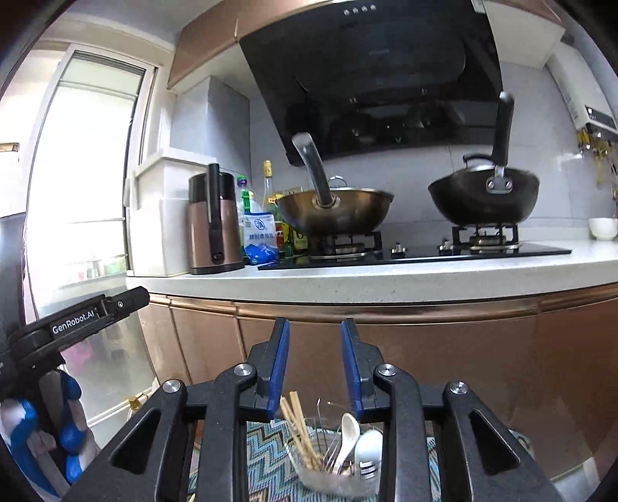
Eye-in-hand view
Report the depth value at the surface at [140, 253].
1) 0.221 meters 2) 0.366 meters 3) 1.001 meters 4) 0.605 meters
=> 4)
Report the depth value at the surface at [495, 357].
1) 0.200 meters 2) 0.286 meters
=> 2)
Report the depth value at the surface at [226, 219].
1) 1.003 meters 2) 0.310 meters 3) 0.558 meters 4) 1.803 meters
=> 3)
